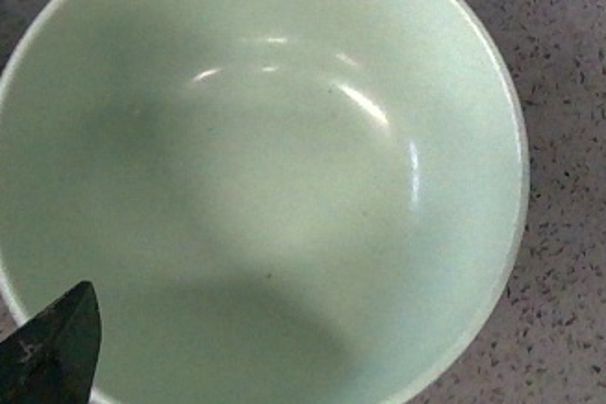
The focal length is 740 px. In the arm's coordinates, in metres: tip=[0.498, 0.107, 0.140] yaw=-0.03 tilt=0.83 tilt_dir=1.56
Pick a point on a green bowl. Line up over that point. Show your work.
Green bowl: pixel (256, 128)
Spot straight below the gripper: (358, 338)
Error right in the picture ~ -0.032 m
Error up in the picture ~ 0.064 m
Picture right, in the arm's axes = (cos(yaw), sin(yaw)) = (cos(-0.03), sin(-0.03)) = (1.000, -0.030)
Picture up, in the arm's axes = (-sin(yaw), cos(yaw)) = (0.030, 1.000)
Move = error right * picture right + error up * picture up = -0.032 * (1.000, -0.030) + 0.064 * (0.030, 1.000) = (-0.030, 0.065) m
Goal = tip + move = (0.498, 0.107) + (-0.030, 0.065) = (0.468, 0.172) m
Length of the move = sqrt((-0.030)**2 + 0.065**2) = 0.072 m
Already lined up (within 0.02 m)? 0.072 >= 0.02, so no
